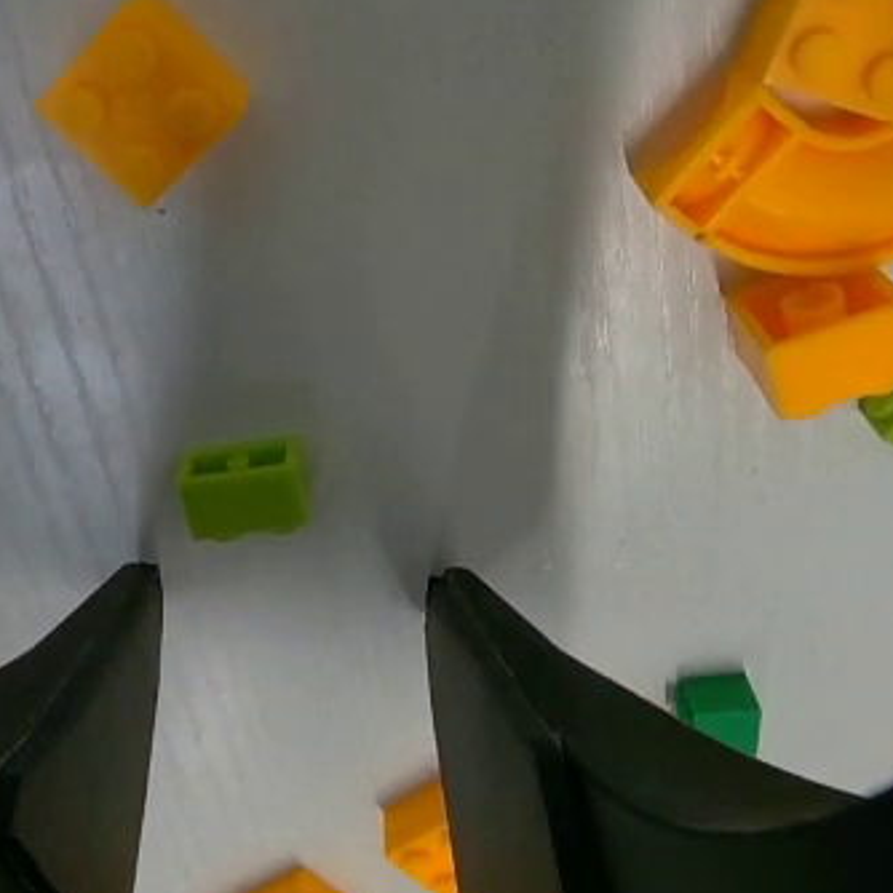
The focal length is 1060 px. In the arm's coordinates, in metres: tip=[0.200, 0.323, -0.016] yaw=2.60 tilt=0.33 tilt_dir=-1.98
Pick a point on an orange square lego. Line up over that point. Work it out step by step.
Orange square lego: at (151, 97)
Where the gripper would land: (291, 578)
Gap right in the picture: about -0.013 m
Gap up in the picture: about 0.069 m
Picture right, in the arm's axes = (cos(yaw), sin(yaw)) = (cos(2.60), sin(2.60)) = (-0.857, 0.516)
Picture up, in the arm's axes = (-sin(yaw), cos(yaw)) = (-0.516, -0.857)
Move = gap right * picture right + gap up * picture up = -0.013 * (-0.857, 0.516) + 0.069 * (-0.516, -0.857) = (-0.024, -0.066) m
Target = tip + move = (0.200, 0.323) + (-0.024, -0.066) = (0.176, 0.257) m
Length of the move = sqrt((-0.024)^2 + (-0.066)^2) = 0.070 m
Lined up to begin with (within 0.02 m)? 0.070 >= 0.02, so no
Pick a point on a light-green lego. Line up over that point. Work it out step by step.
Light-green lego: at (241, 487)
Where the gripper would land: (291, 578)
Gap right in the picture: about -0.006 m
Gap up in the picture: about 0.018 m
Picture right, in the arm's axes = (cos(yaw), sin(yaw)) = (cos(2.60), sin(2.60)) = (-0.857, 0.516)
Picture up, in the arm's axes = (-sin(yaw), cos(yaw)) = (-0.516, -0.857)
Move = gap right * picture right + gap up * picture up = -0.006 * (-0.857, 0.516) + 0.018 * (-0.516, -0.857) = (-0.004, -0.019) m
Target = tip + move = (0.200, 0.323) + (-0.004, -0.019) = (0.196, 0.304) m
Length of the move = sqrt((-0.004)^2 + (-0.019)^2) = 0.019 m
Lined up to begin with (within 0.02 m)? 0.019 < 0.02, so yes
